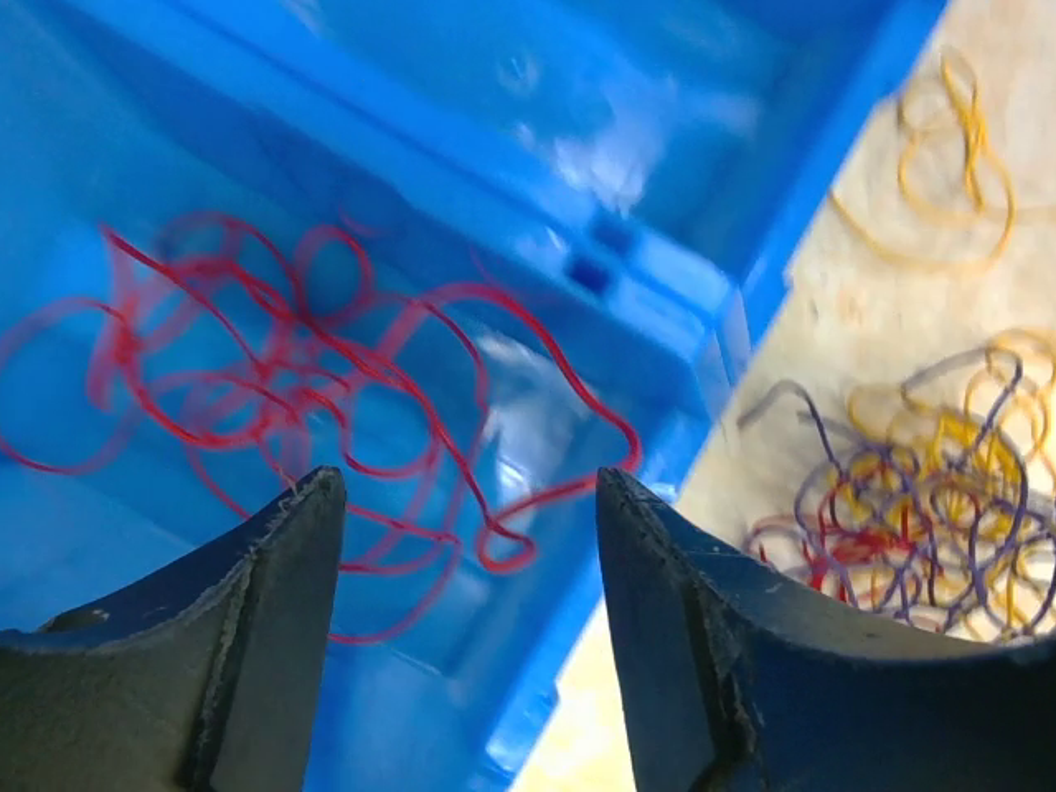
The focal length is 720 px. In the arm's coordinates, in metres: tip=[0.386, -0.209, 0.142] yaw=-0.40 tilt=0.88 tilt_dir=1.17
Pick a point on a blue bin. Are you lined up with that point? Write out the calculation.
Blue bin: pixel (599, 141)
Where the gripper would land if lowered vertically: (469, 451)
Offset right in the picture: about 0.049 m
Offset up in the picture: about 0.120 m
Picture right, in the arm's axes = (cos(yaw), sin(yaw)) = (cos(-0.40), sin(-0.40)) = (0.921, -0.389)
Picture up, in the arm's axes = (-sin(yaw), cos(yaw)) = (0.389, 0.921)
Move = offset right * picture right + offset up * picture up = 0.049 * (0.921, -0.389) + 0.120 * (0.389, 0.921) = (0.092, 0.091) m
New position = tip + move = (0.386, -0.209) + (0.092, 0.091) = (0.478, -0.118) m
Distance to move = sqrt(0.092^2 + 0.091^2) = 0.129 m
Lined up (within 0.02 m)? 0.129 >= 0.02, so no
